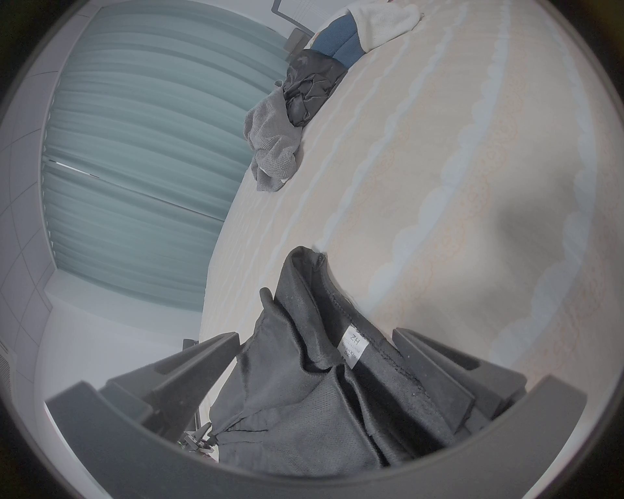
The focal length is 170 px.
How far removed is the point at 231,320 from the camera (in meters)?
0.349

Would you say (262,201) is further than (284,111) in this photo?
Yes

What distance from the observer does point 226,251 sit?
0.656 metres

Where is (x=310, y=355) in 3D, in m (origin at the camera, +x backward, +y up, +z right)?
(-0.111, -0.077, -0.001)

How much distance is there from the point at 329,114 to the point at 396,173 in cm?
22.2

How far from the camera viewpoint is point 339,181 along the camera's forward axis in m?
0.166

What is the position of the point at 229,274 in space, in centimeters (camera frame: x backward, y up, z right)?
(-48.4, -7.4, -25.3)

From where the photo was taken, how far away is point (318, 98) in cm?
27.6

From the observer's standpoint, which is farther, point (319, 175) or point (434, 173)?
point (319, 175)

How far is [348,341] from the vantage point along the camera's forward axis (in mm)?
108

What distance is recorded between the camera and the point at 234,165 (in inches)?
50.35

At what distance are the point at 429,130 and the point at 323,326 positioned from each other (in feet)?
0.553

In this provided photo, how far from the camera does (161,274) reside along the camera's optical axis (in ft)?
5.265

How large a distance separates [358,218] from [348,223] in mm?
11

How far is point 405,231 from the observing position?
0.098 meters

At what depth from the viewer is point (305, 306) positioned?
0.127 metres

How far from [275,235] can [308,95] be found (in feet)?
0.975

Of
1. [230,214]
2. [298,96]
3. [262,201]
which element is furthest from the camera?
[230,214]

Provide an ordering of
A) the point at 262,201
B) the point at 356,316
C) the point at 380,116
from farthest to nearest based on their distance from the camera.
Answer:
1. the point at 262,201
2. the point at 380,116
3. the point at 356,316

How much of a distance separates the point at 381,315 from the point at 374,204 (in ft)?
0.266

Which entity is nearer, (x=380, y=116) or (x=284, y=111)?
(x=380, y=116)

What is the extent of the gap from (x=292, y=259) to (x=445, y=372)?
13.5cm

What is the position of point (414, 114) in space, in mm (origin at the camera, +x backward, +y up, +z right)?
(-106, 117, 89)
